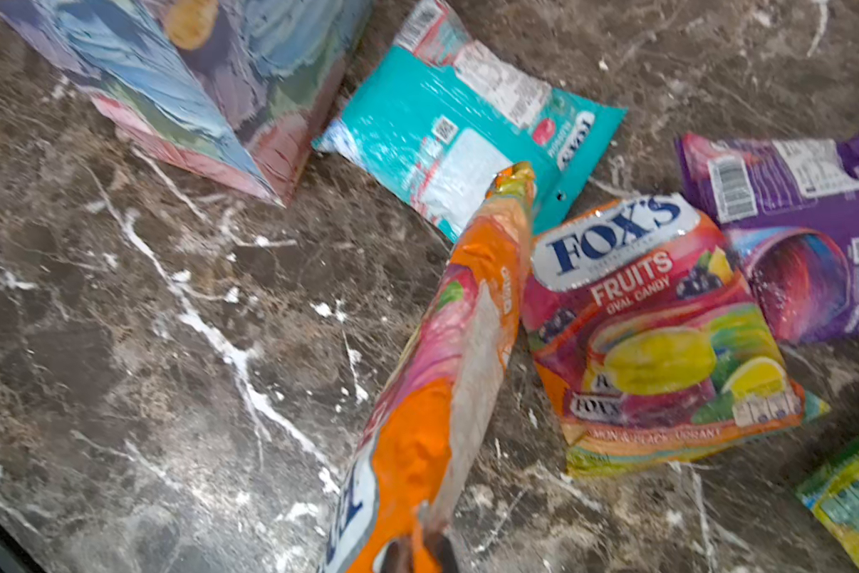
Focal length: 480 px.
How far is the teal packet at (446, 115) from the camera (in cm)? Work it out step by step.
Real size ≈ 14.7 cm
Edges: (377, 69), (574, 200)
Size in pixels = √((574 - 377)² + (200 - 69)²) = 237 px
Depth = focal length × real size / size in pixels = 480 × 14.7 / 237 = 29.8 cm
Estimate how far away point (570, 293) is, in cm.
28.2
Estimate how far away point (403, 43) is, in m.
0.30
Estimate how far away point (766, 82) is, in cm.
32.9
